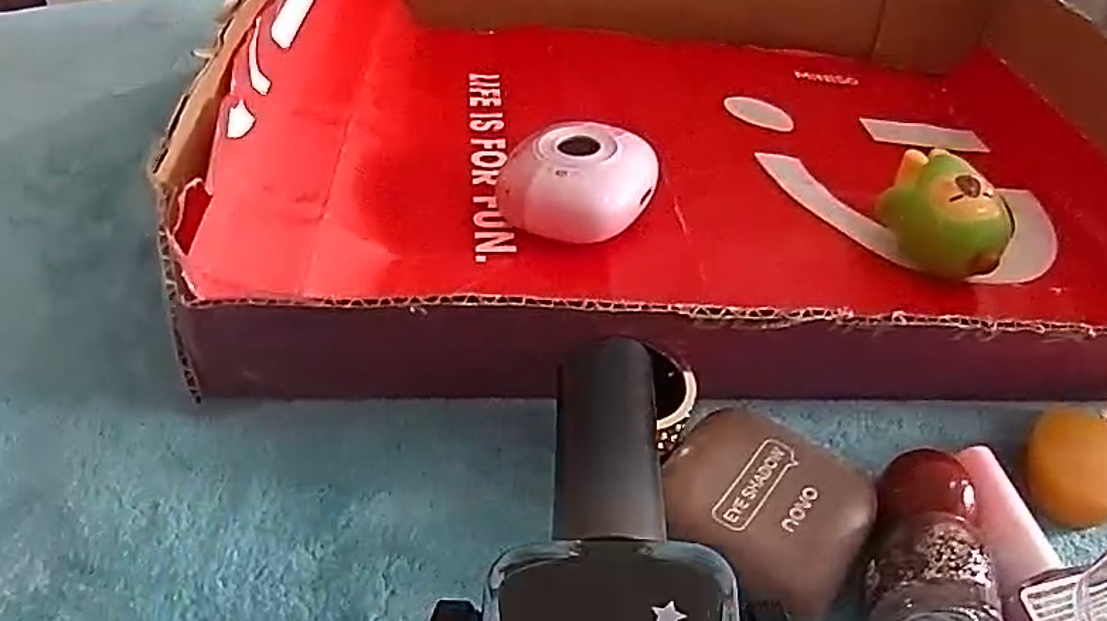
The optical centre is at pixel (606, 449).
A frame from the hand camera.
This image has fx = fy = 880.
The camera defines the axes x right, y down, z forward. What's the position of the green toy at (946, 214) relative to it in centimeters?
(11.5, -6.4, 27.3)
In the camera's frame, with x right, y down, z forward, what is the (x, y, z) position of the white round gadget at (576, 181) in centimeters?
(-0.8, -6.8, 25.8)
